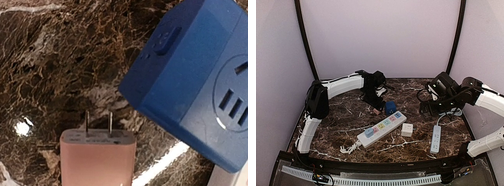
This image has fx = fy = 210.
How far off is the pink two-prong plug at 97,167 from whoever took this picture? A rough figure will do. Reply in plain English.
About 10 centimeters from the camera.
I'm wondering how far point 52,2 is from the blue cube adapter at 208,76. A rough figure will do. Reply in plain English.
roughly 10 centimeters
what is distance of point 40,94 to the camera
A rough figure will do. Reply in plain English.
12 centimeters or so.
Which is closer to where the photo was taken from, point 201,160 or the blue cube adapter at 208,76? Reply in plain English.
The blue cube adapter at 208,76, it seems.
From this vantage point, how far off is point 70,133? A rough figure will do. Reply in plain English.
Depth: 12 centimeters.
How far is point 189,109 from me, looking through this camera? A rough figure will do. Reply in plain English.
The depth is 7 centimeters.
What distance separates point 52,2 from the camera? A rough figure will do. Reply in plain English.
11 centimeters from the camera.
Estimate depth: point 80,151. A rough figure will do. Reply in plain English.
That's 10 centimeters.
